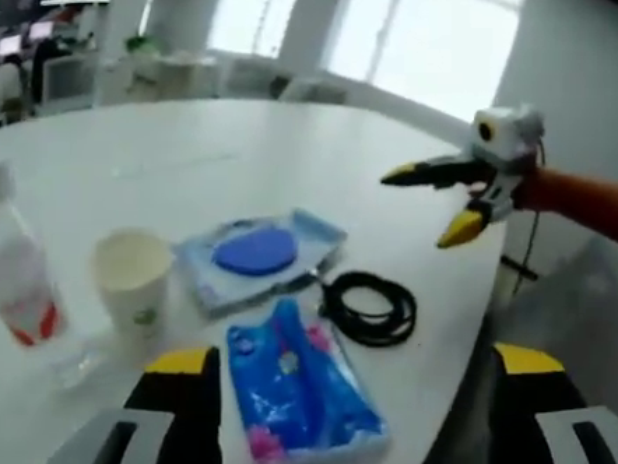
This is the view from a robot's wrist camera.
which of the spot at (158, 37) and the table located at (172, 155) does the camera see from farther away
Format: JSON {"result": "spot at (158, 37)"}
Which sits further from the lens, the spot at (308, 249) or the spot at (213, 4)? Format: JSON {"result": "spot at (213, 4)"}
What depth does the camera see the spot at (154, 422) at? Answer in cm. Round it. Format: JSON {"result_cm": 6}
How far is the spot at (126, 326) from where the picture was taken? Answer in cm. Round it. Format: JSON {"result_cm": 19}
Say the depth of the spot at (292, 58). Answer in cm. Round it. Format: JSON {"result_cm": 288}
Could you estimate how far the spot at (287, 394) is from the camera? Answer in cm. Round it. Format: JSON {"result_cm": 20}
